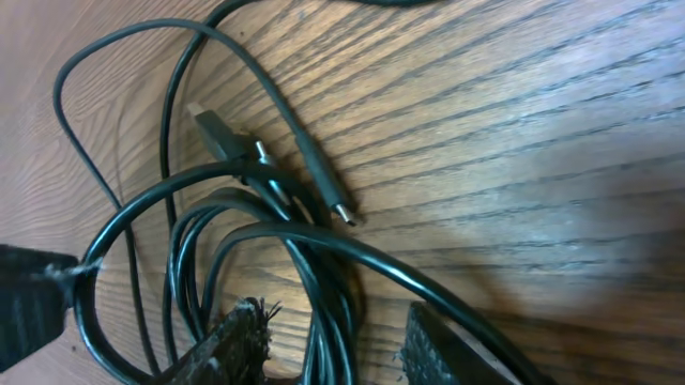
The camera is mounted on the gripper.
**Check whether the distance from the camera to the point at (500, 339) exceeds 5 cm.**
yes

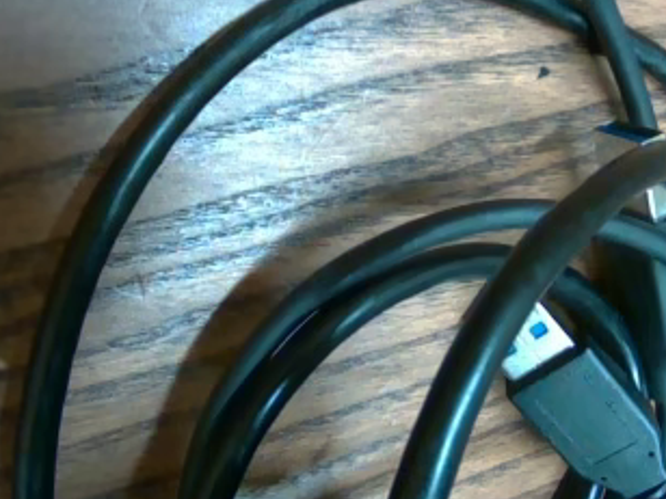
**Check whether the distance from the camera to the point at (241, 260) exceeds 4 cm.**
yes

